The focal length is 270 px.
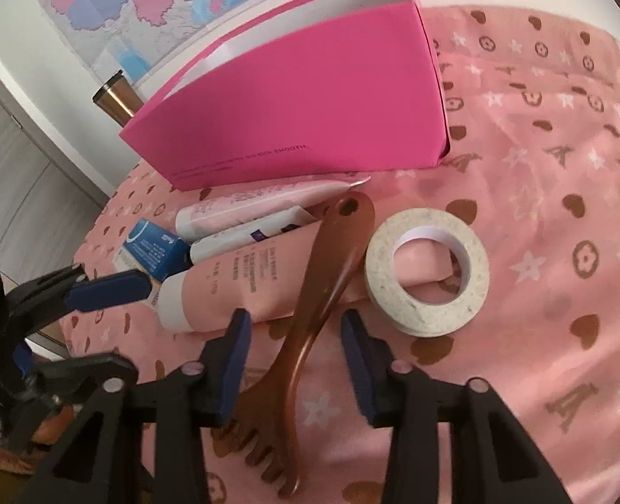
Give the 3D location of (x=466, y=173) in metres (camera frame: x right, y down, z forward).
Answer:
(0.095, -0.046, 0.139)

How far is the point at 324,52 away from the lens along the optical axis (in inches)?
4.14

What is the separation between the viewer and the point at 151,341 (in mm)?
177

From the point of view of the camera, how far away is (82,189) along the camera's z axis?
1008mm

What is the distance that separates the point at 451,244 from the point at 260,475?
0.143 meters

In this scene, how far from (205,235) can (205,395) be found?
0.136 metres

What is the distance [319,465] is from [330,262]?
91 mm

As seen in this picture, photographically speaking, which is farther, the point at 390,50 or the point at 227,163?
the point at 227,163

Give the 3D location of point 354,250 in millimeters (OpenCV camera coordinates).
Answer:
(18, 0, 111)

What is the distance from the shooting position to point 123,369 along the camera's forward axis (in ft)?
0.240

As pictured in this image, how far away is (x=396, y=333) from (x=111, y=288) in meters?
0.147

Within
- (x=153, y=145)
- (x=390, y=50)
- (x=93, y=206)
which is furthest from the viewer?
(x=93, y=206)

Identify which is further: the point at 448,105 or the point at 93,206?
the point at 93,206

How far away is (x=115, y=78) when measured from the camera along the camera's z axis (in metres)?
0.343

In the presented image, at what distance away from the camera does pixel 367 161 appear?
0.169 metres

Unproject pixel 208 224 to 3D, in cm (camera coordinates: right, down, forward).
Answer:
(-7.0, -1.9, 17.8)

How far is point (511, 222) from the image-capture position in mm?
113

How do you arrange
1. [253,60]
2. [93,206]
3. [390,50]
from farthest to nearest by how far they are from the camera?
[93,206] > [253,60] > [390,50]

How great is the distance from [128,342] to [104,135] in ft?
3.417

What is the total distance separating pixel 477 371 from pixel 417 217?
0.241 feet

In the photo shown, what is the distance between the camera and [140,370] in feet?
0.541

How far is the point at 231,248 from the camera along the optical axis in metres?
0.162

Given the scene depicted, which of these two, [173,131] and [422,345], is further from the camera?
[173,131]
